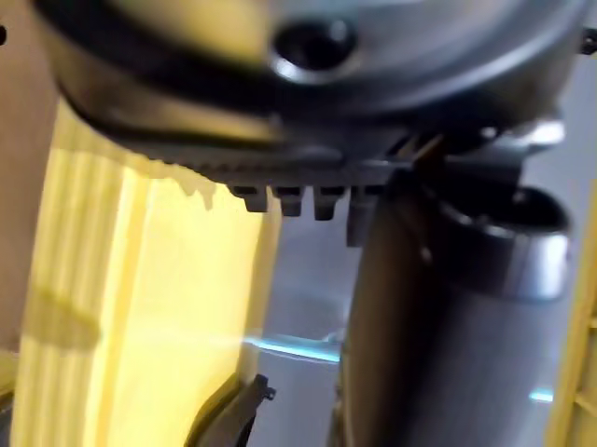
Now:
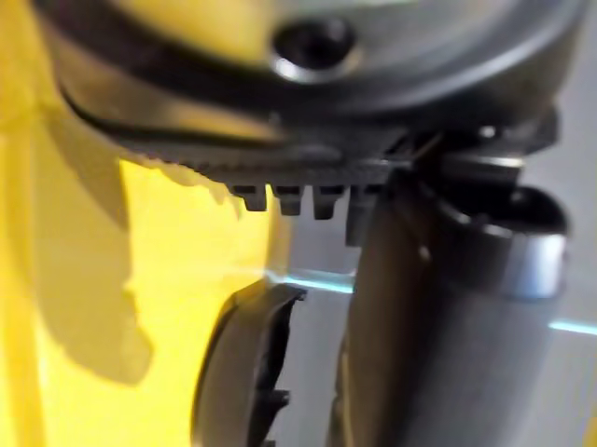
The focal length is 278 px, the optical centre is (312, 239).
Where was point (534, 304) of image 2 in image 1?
on the gripper
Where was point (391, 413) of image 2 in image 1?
on the gripper
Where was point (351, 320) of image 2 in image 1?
on the gripper
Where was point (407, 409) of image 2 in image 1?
on the gripper
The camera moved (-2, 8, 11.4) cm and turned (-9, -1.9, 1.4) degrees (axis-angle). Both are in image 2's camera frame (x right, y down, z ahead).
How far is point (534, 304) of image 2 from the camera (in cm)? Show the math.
Match in image 1: it moves with the camera, so can't triangulate
Depth ≈ 4.9 cm
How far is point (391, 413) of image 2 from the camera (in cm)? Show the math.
Match in image 1: it moves with the camera, so can't triangulate
Depth ≈ 6.1 cm
